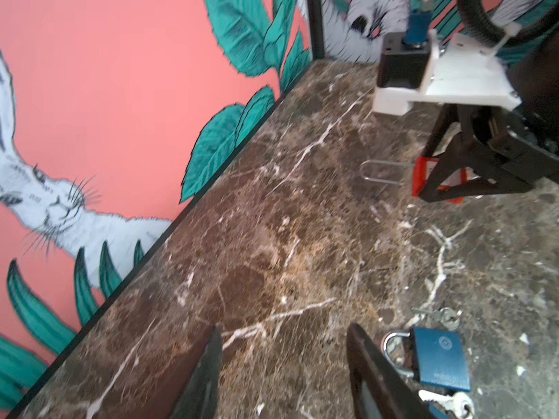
**Question:** Swinging the camera left or right would put the silver key @ x=457, y=403 farther from the centre of view. Which is it?
**Answer:** left

**Question:** In which direction, left or right, would the padlock @ x=440, y=362 travel across the frame if it were taken away from the middle?
**Answer:** right

**Question:** Hand placement for shoving the padlock @ x=440, y=362 away from the gripper: right or left side of it, from the camera's view?
**Answer:** left

